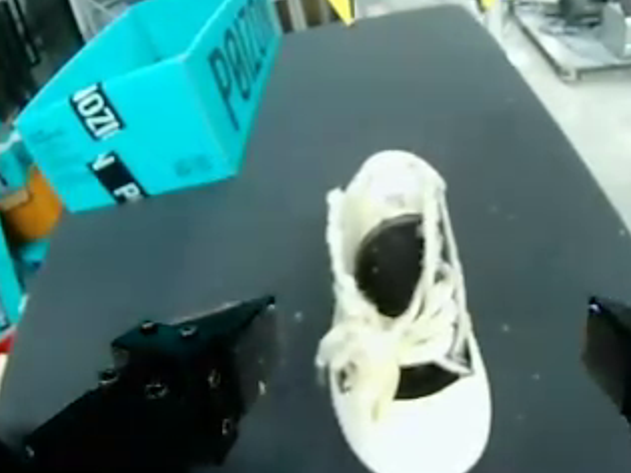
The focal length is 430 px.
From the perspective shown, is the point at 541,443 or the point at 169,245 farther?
the point at 169,245

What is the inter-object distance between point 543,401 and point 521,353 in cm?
4.0

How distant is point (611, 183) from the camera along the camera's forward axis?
1180 millimetres

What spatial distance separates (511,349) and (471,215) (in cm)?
13.5

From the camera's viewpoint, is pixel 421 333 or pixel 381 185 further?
pixel 381 185

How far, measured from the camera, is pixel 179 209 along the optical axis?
47.5 centimetres

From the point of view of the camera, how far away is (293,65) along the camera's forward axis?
647 millimetres

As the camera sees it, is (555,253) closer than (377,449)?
No

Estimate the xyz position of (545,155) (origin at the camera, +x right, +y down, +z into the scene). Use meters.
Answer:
(0.232, -0.079, 0.379)

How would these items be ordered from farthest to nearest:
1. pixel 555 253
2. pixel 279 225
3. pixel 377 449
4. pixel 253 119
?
pixel 253 119 → pixel 279 225 → pixel 555 253 → pixel 377 449

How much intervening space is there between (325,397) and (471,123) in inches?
13.13

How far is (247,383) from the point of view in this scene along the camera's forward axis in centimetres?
8.7

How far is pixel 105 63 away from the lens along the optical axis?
64.3 centimetres

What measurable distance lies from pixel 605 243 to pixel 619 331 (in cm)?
28.4

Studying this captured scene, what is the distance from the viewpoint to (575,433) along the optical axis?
0.22 m

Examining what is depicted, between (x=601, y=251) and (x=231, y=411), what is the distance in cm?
33.0

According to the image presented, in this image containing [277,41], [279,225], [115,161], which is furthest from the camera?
[277,41]

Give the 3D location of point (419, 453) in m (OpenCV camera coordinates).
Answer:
(0.050, 0.125, 0.214)

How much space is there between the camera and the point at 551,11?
192.5cm

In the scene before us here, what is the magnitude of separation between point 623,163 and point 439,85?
3.840 feet

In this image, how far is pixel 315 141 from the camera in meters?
0.49

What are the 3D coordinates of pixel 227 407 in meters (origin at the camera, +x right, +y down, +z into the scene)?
(-0.019, 0.034, 0.079)

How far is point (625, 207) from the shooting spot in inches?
43.34
